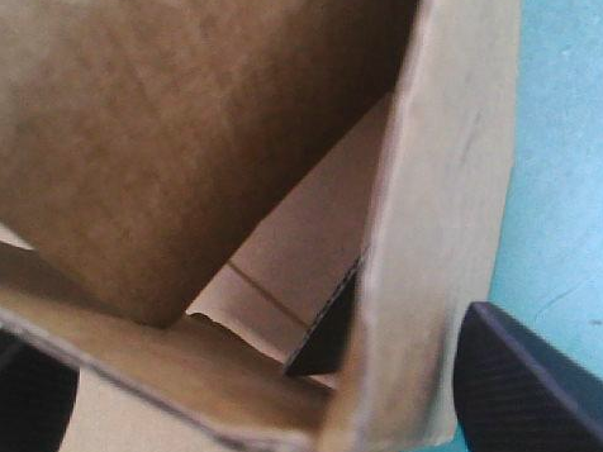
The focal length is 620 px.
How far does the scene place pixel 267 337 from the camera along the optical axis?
0.249 m

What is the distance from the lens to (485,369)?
0.112 m

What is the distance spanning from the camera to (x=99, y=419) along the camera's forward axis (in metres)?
0.260

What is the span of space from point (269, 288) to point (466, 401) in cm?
13.8

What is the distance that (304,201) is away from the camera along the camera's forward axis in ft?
0.832

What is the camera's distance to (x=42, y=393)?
0.341 feet

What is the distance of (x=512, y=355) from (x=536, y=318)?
130mm

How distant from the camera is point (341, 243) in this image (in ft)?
0.808

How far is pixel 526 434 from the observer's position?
0.324ft

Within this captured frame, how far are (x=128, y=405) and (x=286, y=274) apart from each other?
0.085m

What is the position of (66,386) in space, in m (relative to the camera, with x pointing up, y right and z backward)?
(-0.029, -0.043, -0.115)

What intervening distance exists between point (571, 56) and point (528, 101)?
0.073 ft

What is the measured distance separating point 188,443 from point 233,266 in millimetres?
69

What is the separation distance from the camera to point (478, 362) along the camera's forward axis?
11.5 centimetres

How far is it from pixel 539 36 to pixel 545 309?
0.101 m

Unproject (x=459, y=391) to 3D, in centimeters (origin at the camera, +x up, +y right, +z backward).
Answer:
(-3.1, 3.0, -12.4)

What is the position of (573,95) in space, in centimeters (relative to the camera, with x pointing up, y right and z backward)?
(4.8, 9.8, -23.2)

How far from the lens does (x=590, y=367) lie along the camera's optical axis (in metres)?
0.217
